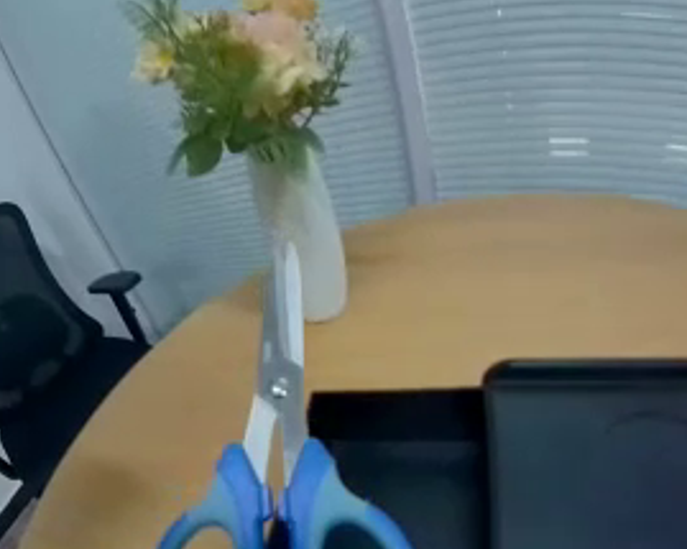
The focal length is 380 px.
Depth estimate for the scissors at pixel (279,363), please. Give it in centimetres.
Looks like 12.3 cm.
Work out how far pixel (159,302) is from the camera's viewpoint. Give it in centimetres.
Approximately 136.3 cm.
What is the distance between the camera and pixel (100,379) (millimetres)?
I'd estimate 934 mm.
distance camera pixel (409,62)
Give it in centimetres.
It's 69.7 cm away.
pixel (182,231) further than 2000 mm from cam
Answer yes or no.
no
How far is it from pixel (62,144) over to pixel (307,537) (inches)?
Somewhere around 55.6 in.
